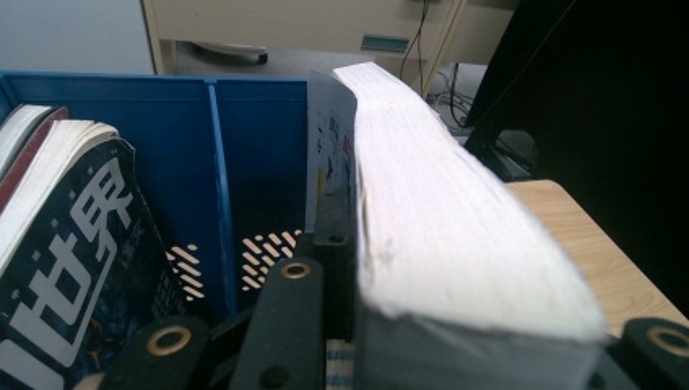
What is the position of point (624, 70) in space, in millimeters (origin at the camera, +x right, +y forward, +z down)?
(999, 1251, -446)

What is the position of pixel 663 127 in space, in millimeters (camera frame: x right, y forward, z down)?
(1041, 1145, -221)

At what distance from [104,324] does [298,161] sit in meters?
0.134

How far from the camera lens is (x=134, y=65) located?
1.273 metres

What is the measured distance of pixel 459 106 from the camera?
1.980 m

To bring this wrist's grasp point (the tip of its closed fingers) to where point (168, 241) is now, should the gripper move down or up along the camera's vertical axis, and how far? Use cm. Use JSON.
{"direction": "down", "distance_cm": 2.5}

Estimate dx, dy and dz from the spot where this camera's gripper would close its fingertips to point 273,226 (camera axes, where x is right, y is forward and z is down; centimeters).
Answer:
(-6.6, 16.3, 1.7)

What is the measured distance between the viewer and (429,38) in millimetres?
1539

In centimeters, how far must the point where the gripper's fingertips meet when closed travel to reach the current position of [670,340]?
7.3

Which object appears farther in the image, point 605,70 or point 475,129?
point 475,129

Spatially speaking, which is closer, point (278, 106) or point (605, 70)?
point (278, 106)

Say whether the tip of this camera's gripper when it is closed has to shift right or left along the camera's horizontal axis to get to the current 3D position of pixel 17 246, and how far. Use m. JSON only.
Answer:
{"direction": "left", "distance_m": 0.113}

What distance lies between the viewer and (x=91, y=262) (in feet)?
0.492

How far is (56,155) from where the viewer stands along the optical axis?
138 mm

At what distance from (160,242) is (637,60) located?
5.174ft

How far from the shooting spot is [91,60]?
4.008 feet

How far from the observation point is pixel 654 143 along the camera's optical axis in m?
1.174

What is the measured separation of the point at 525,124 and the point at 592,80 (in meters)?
0.318

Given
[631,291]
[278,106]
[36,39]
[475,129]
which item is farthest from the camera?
[475,129]

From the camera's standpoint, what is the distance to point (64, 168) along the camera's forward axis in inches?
5.30

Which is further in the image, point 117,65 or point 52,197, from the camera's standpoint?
point 117,65

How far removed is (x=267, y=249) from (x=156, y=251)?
9.4 cm

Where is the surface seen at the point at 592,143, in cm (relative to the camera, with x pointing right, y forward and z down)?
(97.3, 138.0, -20.3)

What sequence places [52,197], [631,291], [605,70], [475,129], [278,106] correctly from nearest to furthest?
[52,197] < [278,106] < [631,291] < [605,70] < [475,129]

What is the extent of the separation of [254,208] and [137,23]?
1.256 metres

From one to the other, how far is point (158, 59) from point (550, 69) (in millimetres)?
1512

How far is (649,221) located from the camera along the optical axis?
1.196 metres
